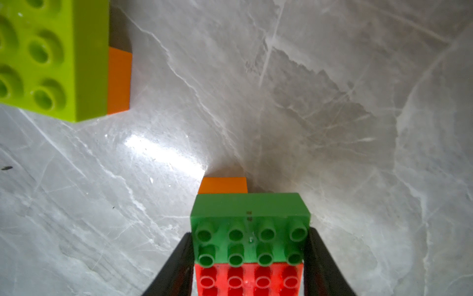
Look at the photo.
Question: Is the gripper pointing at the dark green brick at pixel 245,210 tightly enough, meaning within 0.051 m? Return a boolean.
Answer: True

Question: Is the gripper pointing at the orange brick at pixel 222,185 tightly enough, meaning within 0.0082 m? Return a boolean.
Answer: False

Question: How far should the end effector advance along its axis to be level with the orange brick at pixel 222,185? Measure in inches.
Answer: Around 1.1 in.

